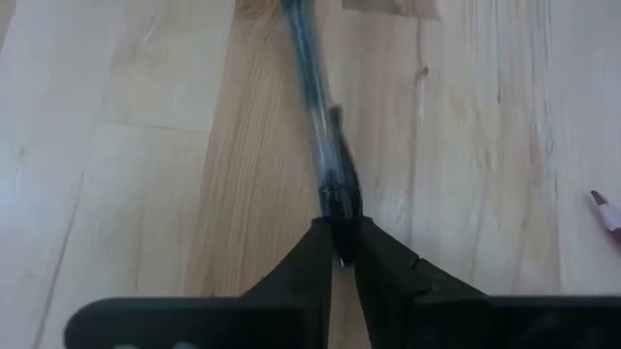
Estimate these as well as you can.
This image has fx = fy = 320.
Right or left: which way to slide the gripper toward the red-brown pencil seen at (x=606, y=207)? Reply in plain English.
The lateral correction needed for the red-brown pencil seen at (x=606, y=207) is to the right.
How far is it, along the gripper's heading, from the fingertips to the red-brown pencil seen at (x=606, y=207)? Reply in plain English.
Moving straight along its axis, the tool tip reaches the level of the red-brown pencil seen at (x=606, y=207) after 0.9 cm.
